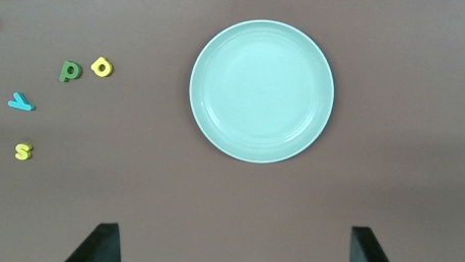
Question: Before grasping the mid-blue round plate at column 260, row 80, what lateral and vertical alignment move is needed? Roughly is fine. Use a full sentence.
Answer: The end effector points straight at the mid-blue round plate at column 260, row 80 after shifting 0 inches right and 1 inch up.

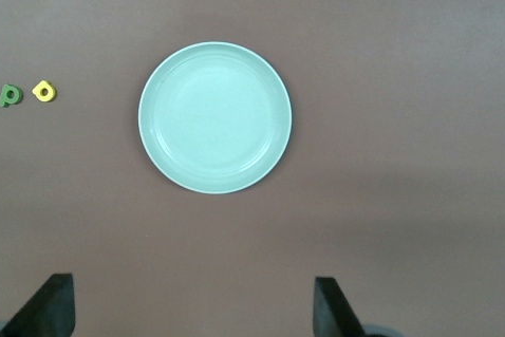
Question: Before grasping the mid-blue round plate at column 216, row 113, what lateral and vertical alignment move is needed? Roughly is fine. Use a full sentence.
Answer: The end effector points straight at the mid-blue round plate at column 216, row 113 after shifting 0 inches right and 2 inches up.

